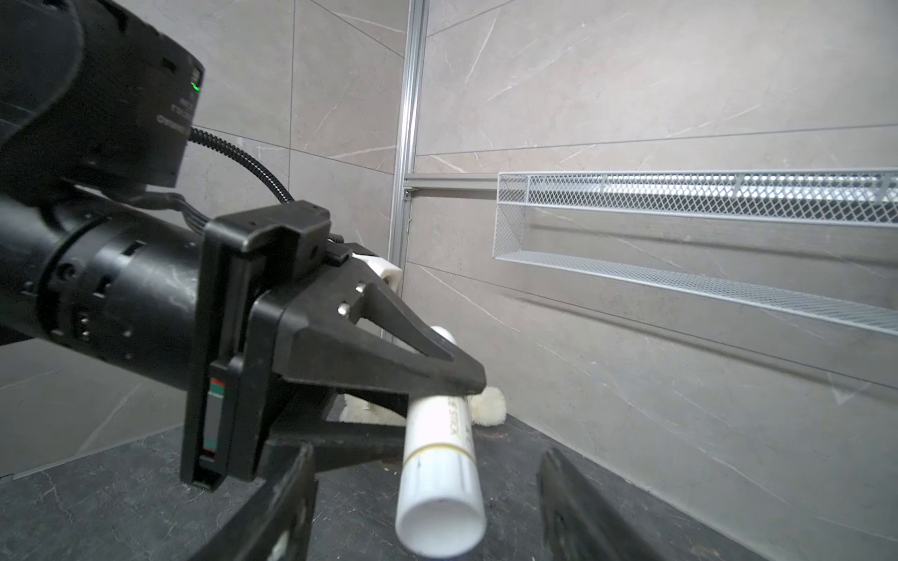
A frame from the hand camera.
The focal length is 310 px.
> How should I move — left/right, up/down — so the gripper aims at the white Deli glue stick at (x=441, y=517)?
0.4 cm right, 0.7 cm down
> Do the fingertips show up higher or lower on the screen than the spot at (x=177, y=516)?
higher
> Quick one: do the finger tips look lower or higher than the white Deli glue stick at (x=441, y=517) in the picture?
higher
